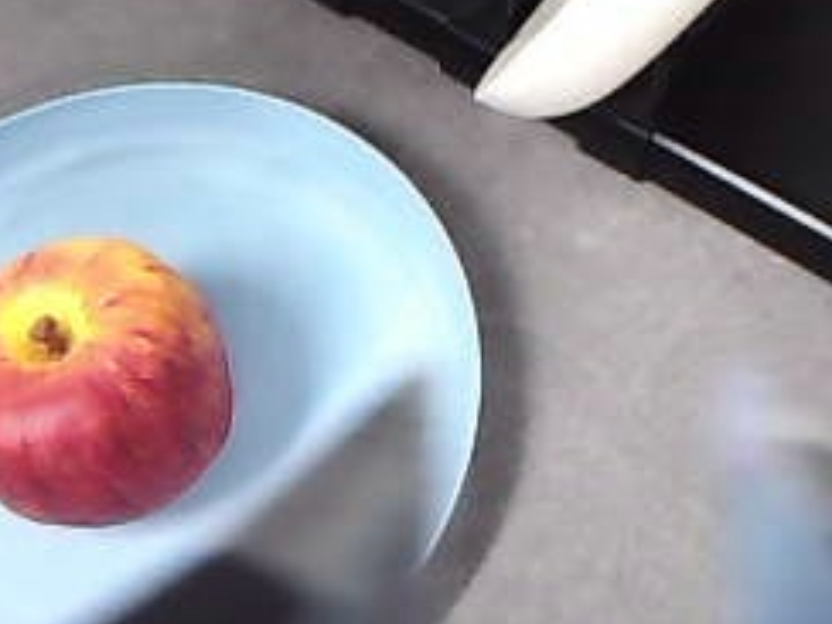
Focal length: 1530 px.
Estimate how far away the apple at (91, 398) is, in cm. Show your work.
Physical size: about 7.4 cm
Edge pixels: (20, 258), (149, 514)
Size in pixels = sqrt((149 - 20)^2 + (514 - 258)^2) = 287 px
Depth = focal length * physical size / size in pixels = 1530 * 7.4 / 287 = 39.4 cm
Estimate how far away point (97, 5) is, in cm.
52.0
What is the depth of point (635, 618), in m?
0.414
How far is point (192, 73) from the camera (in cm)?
50.6
